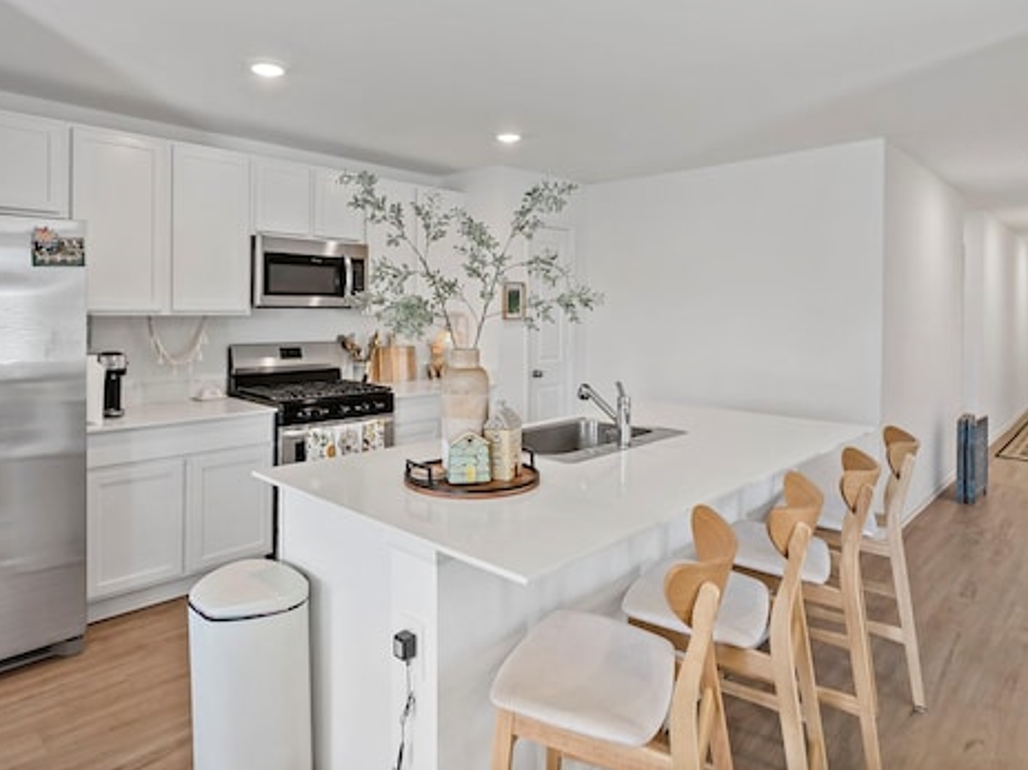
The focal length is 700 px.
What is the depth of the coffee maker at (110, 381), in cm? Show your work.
Opposite edges: (110, 351), (117, 417)
Physical span ≈ 32.5 cm
Span in pixels = √((117 - 110)² + (417 - 351)²) = 66 px
Depth = focal length · physical span / span in pixels = 700 · 32.5 / 66 = 344.7 cm
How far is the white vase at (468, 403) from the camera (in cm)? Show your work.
Opposite edges: (449, 348), (448, 452)
Physical span ≈ 30.2 cm
Span in pixels = √((449 - 448)² + (452 - 348)²) = 104 px
Depth = focal length · physical span / span in pixels = 700 · 30.2 / 104 = 203.3 cm
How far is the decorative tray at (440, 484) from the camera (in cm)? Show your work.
Opposite edges: (404, 480), (540, 475)
Physical span ≈ 38.4 cm
Span in pixels = √((540 - 404)² + (480 - 475)²) = 136 px
Depth = focal length · physical span / span in pixels = 700 · 38.4 / 136 = 197.6 cm
